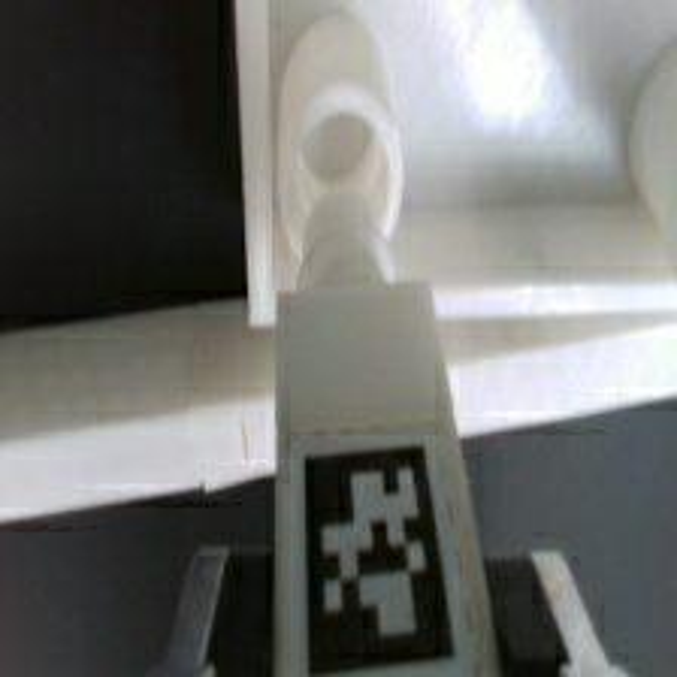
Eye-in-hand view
Is the surface at (228, 503) nearer the camera than the surface at (167, 143) is?
Answer:
No
what is distance of the surface at (34, 599) to the camera
Reply in plain English.
Answer:
The distance between the lens and the surface at (34, 599) is 0.223 metres.
distance camera the surface at (651, 194)
Reply in plain English.
Answer:
The depth of the surface at (651, 194) is 0.160 metres.
Please tell me the depth of the surface at (491, 137) as seen from the camera. Reply in plain English.
Answer:
The camera is separated from the surface at (491, 137) by 0.156 metres.
I'd like the distance from the camera to the surface at (40, 231). Reply in plain English.
Answer:
The z-distance from the camera to the surface at (40, 231) is 0.153 metres.
